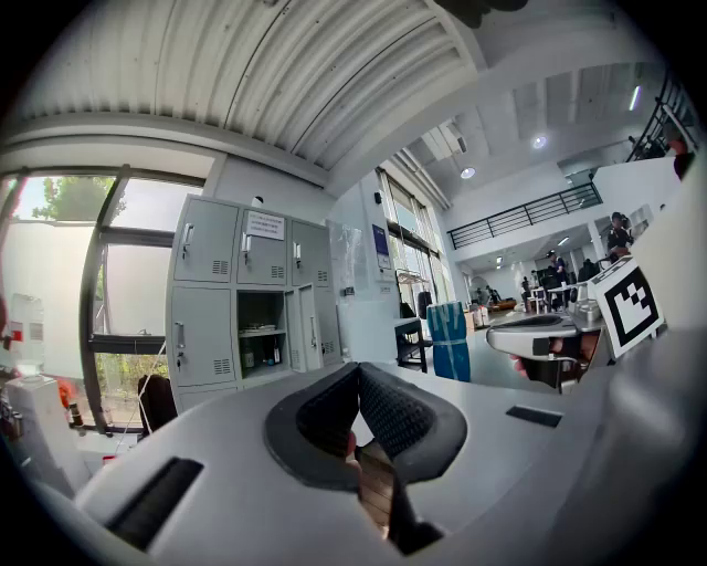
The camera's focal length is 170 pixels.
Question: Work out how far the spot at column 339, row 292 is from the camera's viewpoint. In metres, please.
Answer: 1.21

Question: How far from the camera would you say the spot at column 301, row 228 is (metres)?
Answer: 1.01

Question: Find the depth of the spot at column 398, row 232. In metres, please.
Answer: 3.54

